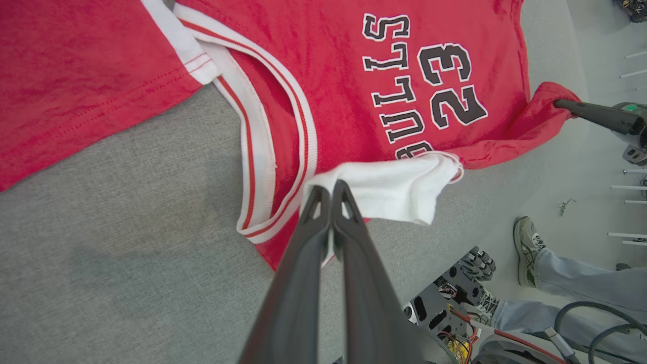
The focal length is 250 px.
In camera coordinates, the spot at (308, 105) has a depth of 7.8 inches.
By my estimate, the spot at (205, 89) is 6.8 inches from the camera.
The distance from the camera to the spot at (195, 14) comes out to 6.3 inches.
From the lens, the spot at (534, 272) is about 36.1 inches away.
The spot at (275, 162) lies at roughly 7.5 inches from the camera.
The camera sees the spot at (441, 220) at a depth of 11.1 inches.
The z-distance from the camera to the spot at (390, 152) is 9.2 inches.
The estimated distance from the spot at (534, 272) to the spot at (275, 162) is 46.4 inches.
